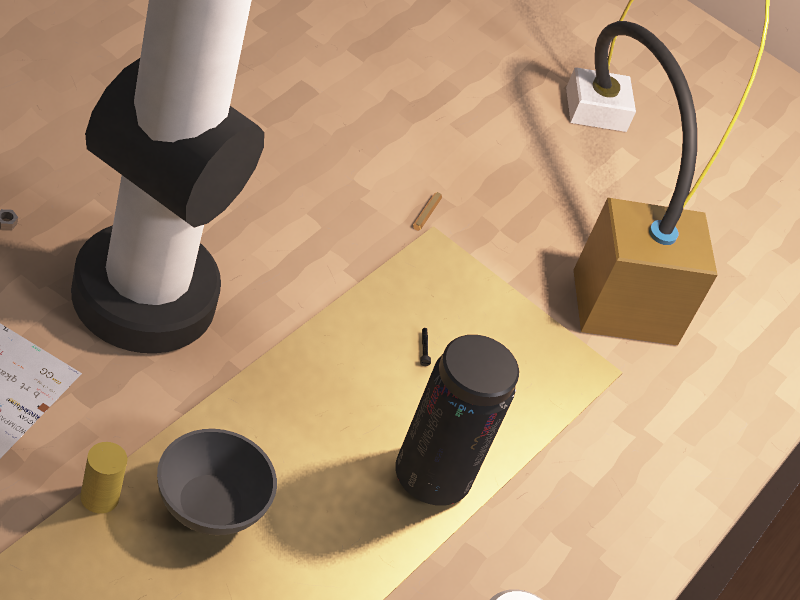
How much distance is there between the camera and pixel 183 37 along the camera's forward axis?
118.8 centimetres

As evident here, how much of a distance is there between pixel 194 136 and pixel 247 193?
0.964 ft

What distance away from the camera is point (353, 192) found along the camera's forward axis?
158.6 cm

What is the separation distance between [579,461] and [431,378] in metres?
0.20

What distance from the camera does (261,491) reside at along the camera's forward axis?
132.6 centimetres

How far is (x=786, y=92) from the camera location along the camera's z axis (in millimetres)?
1836

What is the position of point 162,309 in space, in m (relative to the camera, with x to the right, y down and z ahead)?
(-0.190, 0.008, 1.398)

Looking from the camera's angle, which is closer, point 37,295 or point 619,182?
point 37,295

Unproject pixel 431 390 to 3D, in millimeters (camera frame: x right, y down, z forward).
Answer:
(23, 67, 1300)

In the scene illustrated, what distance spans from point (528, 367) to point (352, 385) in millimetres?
160

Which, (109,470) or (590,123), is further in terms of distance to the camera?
(590,123)

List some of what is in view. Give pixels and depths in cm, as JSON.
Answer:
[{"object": "bowl", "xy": [216, 481], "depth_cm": 133.8}, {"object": "jar", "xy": [457, 419], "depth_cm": 129.0}]

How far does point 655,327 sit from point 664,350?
0.03 meters

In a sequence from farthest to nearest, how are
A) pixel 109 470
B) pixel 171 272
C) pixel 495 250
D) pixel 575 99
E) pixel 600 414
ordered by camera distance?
pixel 575 99, pixel 495 250, pixel 600 414, pixel 171 272, pixel 109 470

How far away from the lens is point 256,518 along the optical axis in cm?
128.8

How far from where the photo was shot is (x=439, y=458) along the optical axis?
132.7cm

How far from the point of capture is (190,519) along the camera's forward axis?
1.27m

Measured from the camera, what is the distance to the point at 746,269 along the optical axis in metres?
1.64
